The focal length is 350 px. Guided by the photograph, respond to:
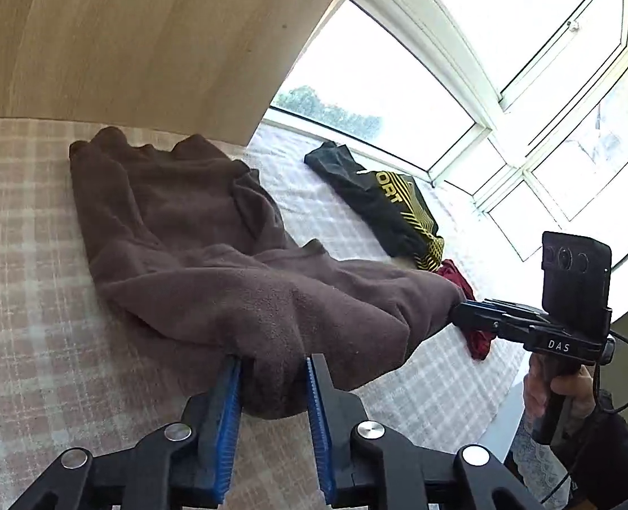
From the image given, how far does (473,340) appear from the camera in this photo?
49.6cm

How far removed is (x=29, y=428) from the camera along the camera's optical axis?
4.66 inches

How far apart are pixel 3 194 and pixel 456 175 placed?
1.234m

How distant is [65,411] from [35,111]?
0.302 meters

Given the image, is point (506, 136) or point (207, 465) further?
point (506, 136)

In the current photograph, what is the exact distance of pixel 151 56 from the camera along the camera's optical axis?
11.54 inches

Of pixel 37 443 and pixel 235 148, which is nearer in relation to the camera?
pixel 37 443

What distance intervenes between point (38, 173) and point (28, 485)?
0.765 feet

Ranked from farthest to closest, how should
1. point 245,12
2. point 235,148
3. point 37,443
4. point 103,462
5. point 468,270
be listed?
point 468,270 > point 235,148 > point 245,12 > point 37,443 > point 103,462

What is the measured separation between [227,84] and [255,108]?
0.204 ft

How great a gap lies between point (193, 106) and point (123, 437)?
0.362m

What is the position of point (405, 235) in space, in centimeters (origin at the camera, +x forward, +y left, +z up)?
(51.0, -13.9, 3.0)

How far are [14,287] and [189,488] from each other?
19.0 centimetres

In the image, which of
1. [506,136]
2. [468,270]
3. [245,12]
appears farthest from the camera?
[506,136]

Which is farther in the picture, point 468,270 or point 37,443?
point 468,270

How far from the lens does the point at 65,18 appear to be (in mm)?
201

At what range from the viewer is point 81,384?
154 millimetres

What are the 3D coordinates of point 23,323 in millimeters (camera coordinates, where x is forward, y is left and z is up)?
(148, 170, -39)

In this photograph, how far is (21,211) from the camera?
0.185 m

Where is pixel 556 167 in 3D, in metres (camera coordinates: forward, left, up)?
(1.172, -1.039, 0.377)

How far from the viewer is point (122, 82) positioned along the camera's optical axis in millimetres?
294

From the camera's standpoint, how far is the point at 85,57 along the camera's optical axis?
246mm

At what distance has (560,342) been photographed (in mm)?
205
